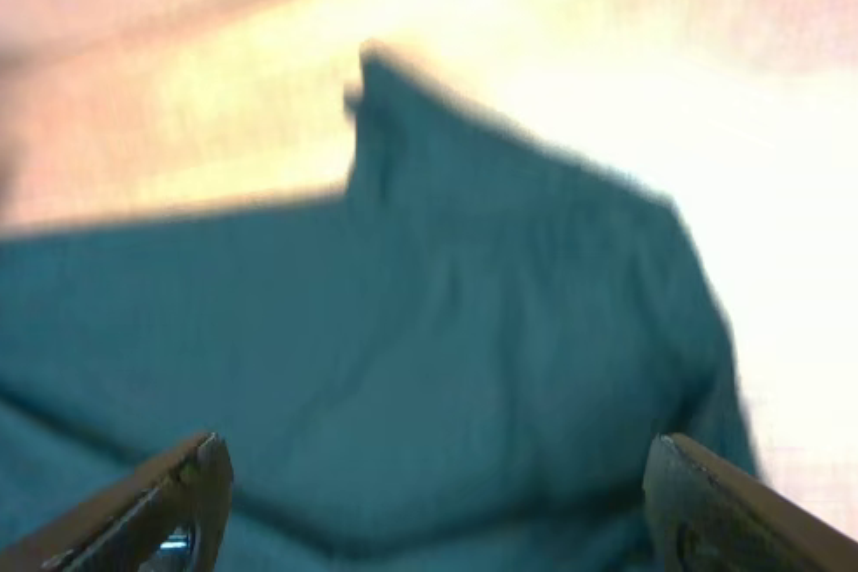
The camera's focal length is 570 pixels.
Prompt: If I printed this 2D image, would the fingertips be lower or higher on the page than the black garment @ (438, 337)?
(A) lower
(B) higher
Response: (A)

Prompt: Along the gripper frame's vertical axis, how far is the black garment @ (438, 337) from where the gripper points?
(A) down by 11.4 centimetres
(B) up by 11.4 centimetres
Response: (A)

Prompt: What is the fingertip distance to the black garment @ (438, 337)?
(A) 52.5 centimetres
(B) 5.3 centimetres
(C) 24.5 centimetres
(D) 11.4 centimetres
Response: (C)

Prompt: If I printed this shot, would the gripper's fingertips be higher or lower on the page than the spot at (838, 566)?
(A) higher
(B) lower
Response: (A)

